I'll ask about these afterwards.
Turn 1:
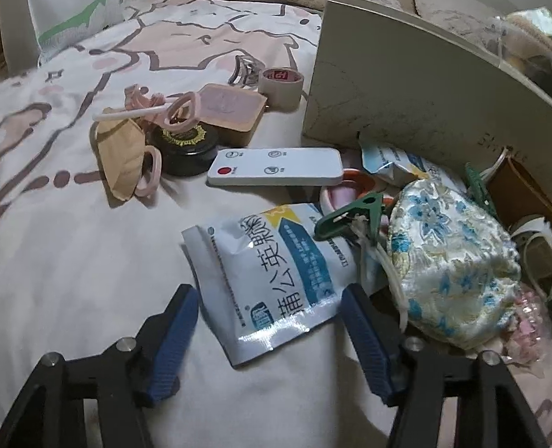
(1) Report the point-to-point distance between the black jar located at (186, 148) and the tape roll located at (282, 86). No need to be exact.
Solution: Roughly 5 in in a straight line.
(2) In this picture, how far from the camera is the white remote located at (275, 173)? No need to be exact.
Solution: 6 in, roughly.
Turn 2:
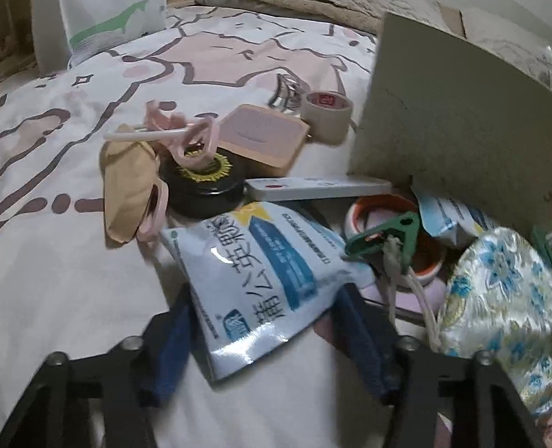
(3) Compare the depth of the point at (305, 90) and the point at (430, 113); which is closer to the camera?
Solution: The point at (430, 113).
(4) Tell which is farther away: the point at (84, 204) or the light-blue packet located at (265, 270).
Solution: Looks like the point at (84, 204).
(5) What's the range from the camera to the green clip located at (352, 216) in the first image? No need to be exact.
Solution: The camera is 5 in from the green clip located at (352, 216) in the first image.
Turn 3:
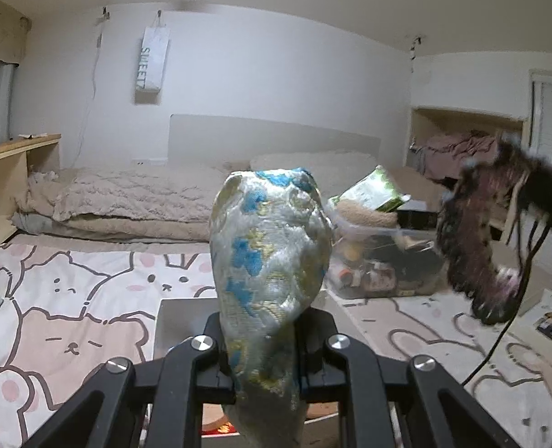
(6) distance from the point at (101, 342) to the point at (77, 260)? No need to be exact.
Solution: About 13 in apart.
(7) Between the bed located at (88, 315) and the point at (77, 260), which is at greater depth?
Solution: The farther one is the point at (77, 260).
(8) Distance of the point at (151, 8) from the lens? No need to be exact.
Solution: I'd estimate 35 in.
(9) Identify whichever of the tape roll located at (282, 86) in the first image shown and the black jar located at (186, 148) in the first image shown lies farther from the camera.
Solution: That would be the tape roll.
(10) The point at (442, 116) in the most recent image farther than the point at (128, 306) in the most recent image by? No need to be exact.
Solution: My estimate is 36 in.
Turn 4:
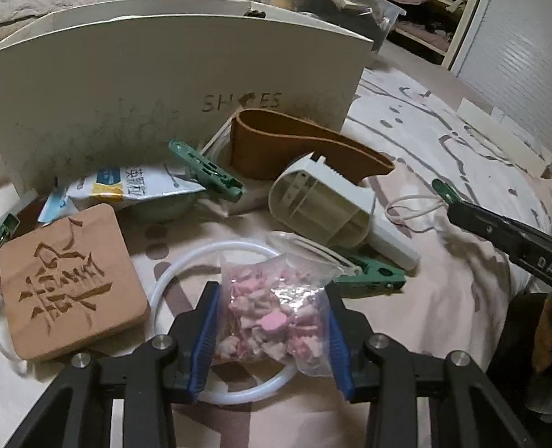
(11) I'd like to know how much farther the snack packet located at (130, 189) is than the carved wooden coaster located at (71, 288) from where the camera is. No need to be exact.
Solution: Roughly 2 in.
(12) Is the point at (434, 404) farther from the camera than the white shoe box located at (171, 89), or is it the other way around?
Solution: The more distant is the white shoe box located at (171, 89).
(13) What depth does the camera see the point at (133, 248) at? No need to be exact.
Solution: The point at (133, 248) sits about 6 in away.
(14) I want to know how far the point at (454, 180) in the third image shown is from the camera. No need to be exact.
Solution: The point at (454, 180) in the third image shown sits about 50 in away.
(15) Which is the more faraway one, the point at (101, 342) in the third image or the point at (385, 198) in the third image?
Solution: The point at (385, 198) in the third image, I'd say.
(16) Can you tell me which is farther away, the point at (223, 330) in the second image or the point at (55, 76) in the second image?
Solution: That's the point at (55, 76) in the second image.
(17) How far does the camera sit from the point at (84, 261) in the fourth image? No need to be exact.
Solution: Close to 4 in.
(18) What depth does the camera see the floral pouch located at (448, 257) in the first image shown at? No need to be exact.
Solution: Maybe 4 in.
